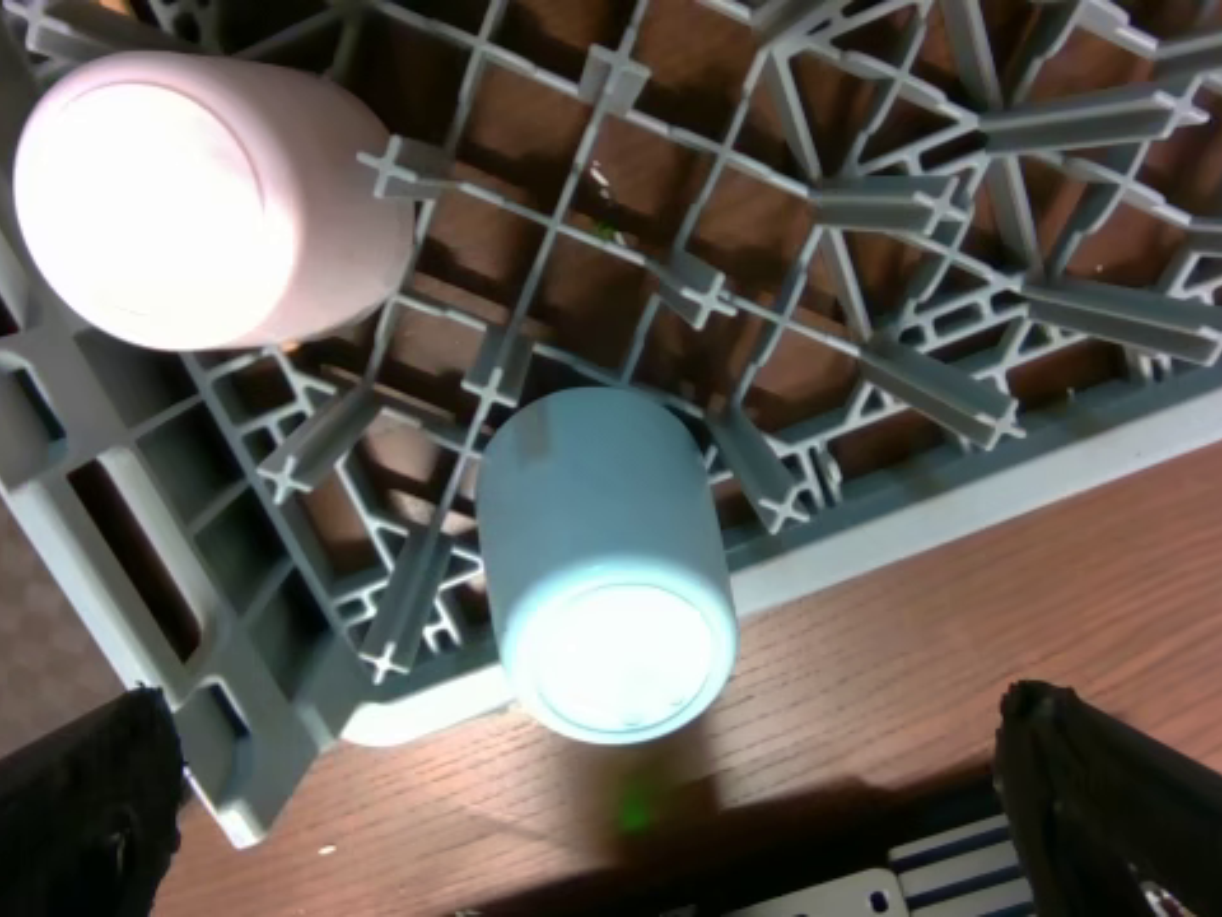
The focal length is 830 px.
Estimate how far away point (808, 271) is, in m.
0.266
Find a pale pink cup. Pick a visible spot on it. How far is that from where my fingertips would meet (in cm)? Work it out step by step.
Where the fingertips would meet: pixel (568, 758), depth ~ 9.5 cm
Pale pink cup: pixel (212, 238), depth ~ 16.1 cm
Ahead = object depth - fingertip depth = 16.1 - 9.5 = 6.6 cm
Right of the fingertips ~ -7.0 cm
Down from the fingertips ~ -7.7 cm
Total distance = sqrt(ahead**2 + right**2 + down**2) = sqrt(6.6**2 + (-7.0)**2 + (-7.7)**2) = 12.3 cm
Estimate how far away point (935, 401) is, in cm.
21.3
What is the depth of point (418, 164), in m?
0.188
